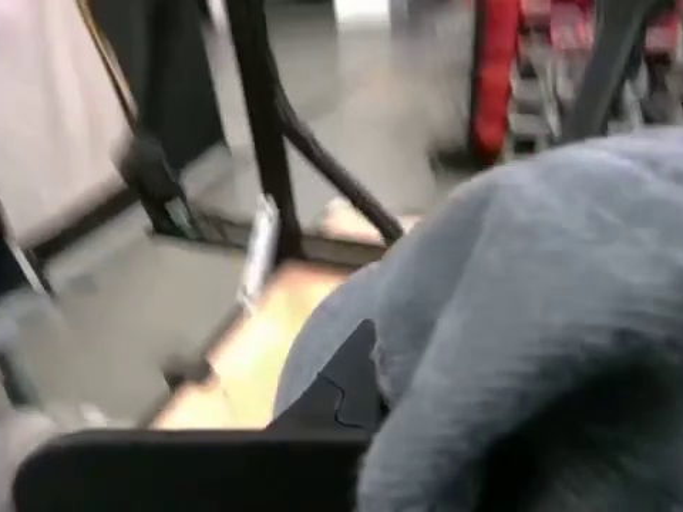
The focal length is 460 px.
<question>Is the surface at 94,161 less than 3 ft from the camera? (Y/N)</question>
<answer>N</answer>
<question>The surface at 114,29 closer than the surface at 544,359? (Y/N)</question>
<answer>N</answer>
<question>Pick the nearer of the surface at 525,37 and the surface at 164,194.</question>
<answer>the surface at 164,194</answer>
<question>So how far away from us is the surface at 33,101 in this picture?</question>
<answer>roughly 6.9 ft</answer>
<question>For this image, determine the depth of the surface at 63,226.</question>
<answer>roughly 7.5 ft</answer>
